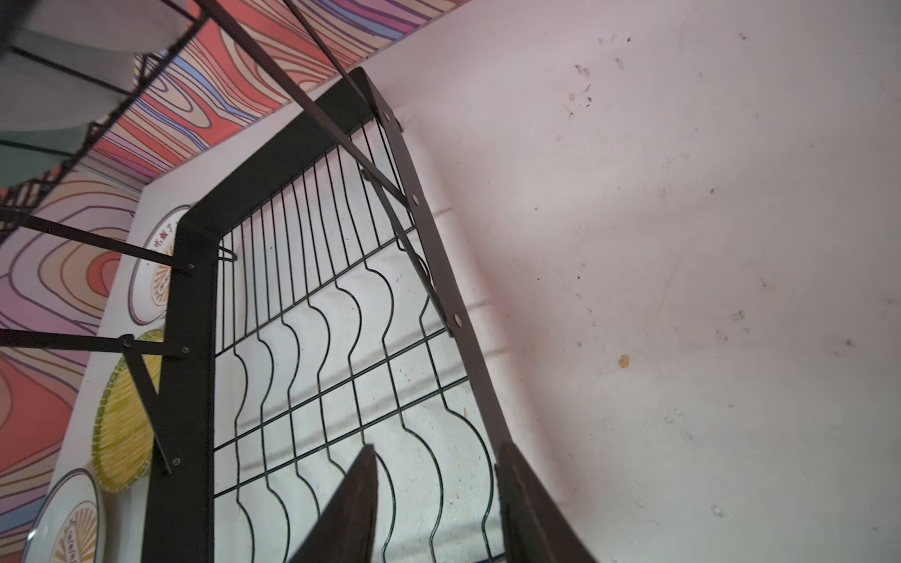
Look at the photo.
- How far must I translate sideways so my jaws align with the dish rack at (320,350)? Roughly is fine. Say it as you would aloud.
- left: ten centimetres
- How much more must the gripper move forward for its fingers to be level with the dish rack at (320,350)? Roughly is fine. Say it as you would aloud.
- seventeen centimetres
